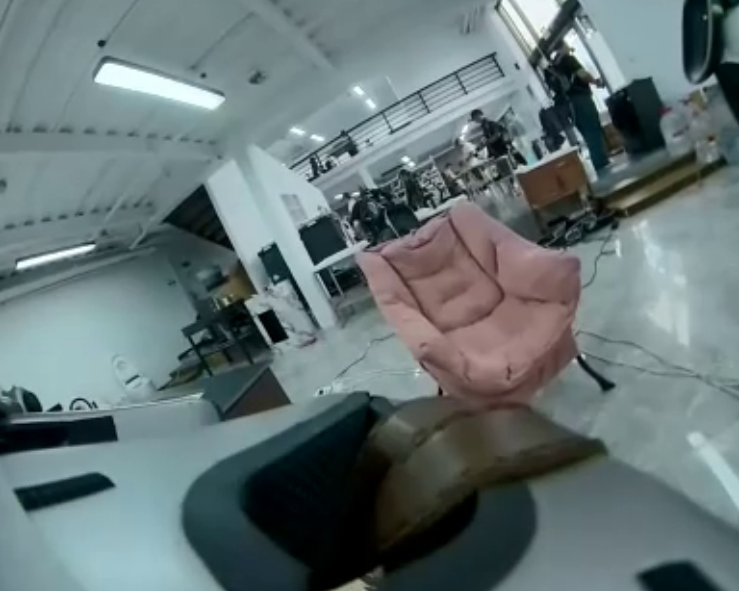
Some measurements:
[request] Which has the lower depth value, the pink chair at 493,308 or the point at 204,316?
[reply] That's the pink chair at 493,308.
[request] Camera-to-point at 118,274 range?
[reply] 13.6 ft.
